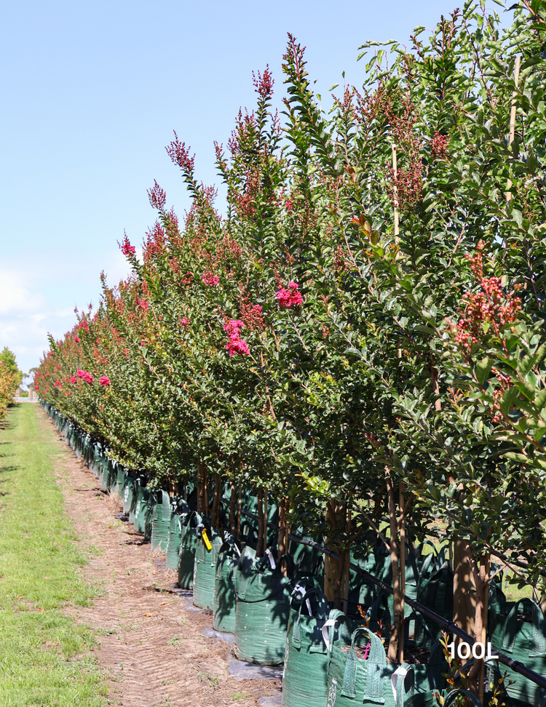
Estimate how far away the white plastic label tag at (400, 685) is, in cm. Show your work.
Edge pixels: (404, 663), (397, 706)
True size ≈ 25.2 cm
Apparent size = √((404 - 397)² + (706 - 663)²) = 44 px
Focal length ≈ 610 px
Depth = focal length · true size / apparent size = 610 · 25.2 / 44 = 349.4 cm
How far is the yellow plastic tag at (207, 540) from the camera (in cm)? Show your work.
Edge pixels: (202, 529), (210, 550)
True size ≈ 25.6 cm
Apparent size = √((210 - 202)² + (550 - 529)²) = 22 px
Depth = focal length · true size / apparent size = 610 · 25.6 / 22 = 709.8 cm
